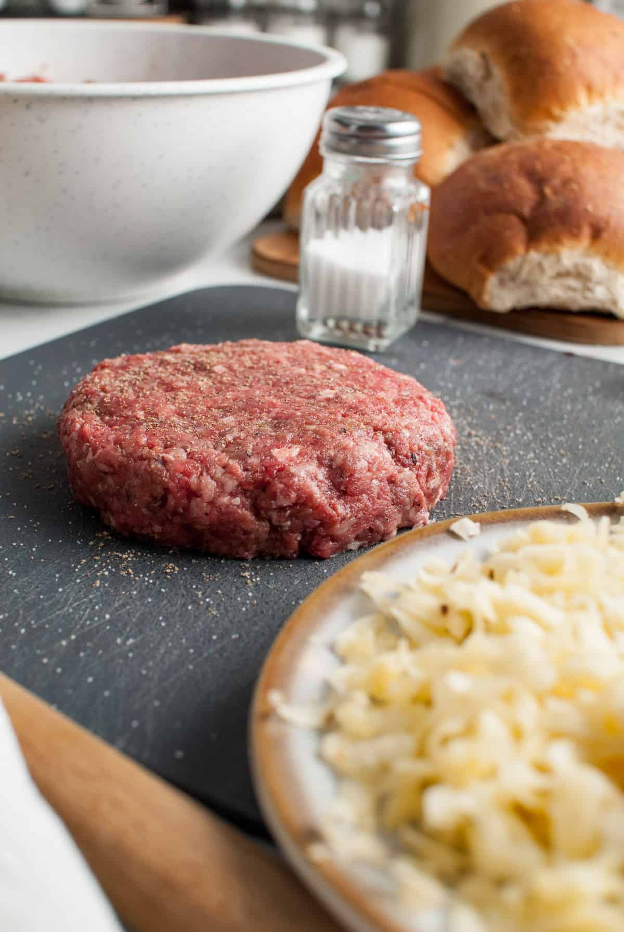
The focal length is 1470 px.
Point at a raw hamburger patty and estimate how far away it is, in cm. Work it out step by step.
Location: (257, 446)
Opposite edges: (62, 438), (451, 458)
Size in pixels = sqrt((451 - 62)^2 + (458 - 438)^2) = 390 px
Real size: about 11.2 cm
Distance = focal length * real size / size in pixels = 1470 * 11.2 / 390 = 42.2 cm
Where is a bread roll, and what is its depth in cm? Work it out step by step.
Location: (433, 117)
Opposite edges: (287, 193), (470, 105)
Size in pixels = sqrt((470 - 287)^2 + (193 - 105)^2) = 203 px
Real size: about 9.0 cm
Distance = focal length * real size / size in pixels = 1470 * 9.0 / 203 = 65.2 cm
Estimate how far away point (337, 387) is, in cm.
44.8
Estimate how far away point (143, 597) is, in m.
0.398
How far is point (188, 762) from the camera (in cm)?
35.5
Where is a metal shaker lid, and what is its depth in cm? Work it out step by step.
Location: (371, 133)
Opposite edges: (323, 129), (420, 138)
Size in pixels = sqrt((420 - 323)^2 + (138 - 129)^2) = 97 px
Real size: about 3.5 cm
Distance = focal length * real size / size in pixels = 1470 * 3.5 / 97 = 53.0 cm
